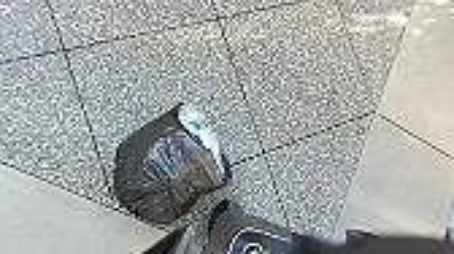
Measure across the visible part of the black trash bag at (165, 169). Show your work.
Physical size ≈ 35.7 cm
Edges: (119, 200), (216, 135)
Apparent size = sqrt((216 - 119)^2 + (200 - 135)^2) = 117 px
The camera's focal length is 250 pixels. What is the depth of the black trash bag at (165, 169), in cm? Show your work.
Depth = focal length * physical size / apparent size = 250 * 35.7 / 117 = 76.3 cm
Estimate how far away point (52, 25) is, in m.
0.83
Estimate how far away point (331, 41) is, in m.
1.14
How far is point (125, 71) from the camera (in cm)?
86.5
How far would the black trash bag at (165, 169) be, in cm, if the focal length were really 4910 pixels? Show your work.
Depth = focal length * physical size / apparent size = 4910 * 35.7 / 117 = 1498.2 cm
